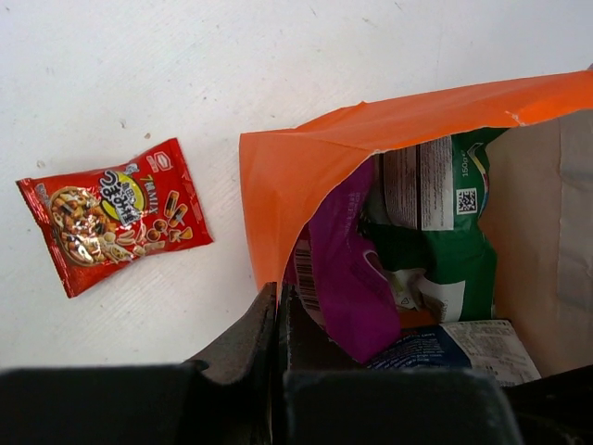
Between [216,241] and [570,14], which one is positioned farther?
[570,14]

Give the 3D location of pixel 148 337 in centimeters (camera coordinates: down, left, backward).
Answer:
(11.8, 16.2, -37.7)

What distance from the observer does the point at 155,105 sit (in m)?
0.38

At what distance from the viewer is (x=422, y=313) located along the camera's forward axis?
0.879 ft

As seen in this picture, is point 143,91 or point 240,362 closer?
point 240,362

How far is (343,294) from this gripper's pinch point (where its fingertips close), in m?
0.09

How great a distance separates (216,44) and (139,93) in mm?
96

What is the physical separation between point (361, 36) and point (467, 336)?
13.14 inches

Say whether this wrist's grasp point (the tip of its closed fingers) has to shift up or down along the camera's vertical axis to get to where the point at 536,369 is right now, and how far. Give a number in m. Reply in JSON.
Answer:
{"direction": "down", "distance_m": 0.072}

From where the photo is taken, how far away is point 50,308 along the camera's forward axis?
364mm

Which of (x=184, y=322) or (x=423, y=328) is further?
(x=184, y=322)

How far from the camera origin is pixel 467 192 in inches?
8.77

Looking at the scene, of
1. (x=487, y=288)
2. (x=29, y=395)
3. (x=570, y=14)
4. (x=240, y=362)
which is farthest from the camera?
(x=570, y=14)

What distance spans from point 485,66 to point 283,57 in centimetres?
24.0

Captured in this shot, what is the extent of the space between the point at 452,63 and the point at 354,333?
1.162 ft

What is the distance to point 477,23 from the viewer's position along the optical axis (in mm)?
424

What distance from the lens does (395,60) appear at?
16.18 inches

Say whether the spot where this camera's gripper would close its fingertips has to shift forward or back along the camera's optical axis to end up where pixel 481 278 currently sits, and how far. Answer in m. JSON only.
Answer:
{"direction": "forward", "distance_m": 0.094}

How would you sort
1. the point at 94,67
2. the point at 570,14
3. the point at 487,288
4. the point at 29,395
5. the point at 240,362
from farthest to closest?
the point at 570,14, the point at 94,67, the point at 487,288, the point at 240,362, the point at 29,395

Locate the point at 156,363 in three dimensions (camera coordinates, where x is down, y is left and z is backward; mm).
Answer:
(145, 154, -377)

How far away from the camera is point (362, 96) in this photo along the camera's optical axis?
406mm

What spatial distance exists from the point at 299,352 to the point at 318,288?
13.9cm

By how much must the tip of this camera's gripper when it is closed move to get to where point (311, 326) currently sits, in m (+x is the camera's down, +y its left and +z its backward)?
(0.002, -0.011, 0.053)

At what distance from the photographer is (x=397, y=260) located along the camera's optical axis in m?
0.27

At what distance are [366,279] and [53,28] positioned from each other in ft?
1.30

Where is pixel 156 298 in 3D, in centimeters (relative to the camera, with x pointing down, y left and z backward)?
(7.6, 15.4, -37.8)

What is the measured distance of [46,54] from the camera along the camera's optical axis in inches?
14.19
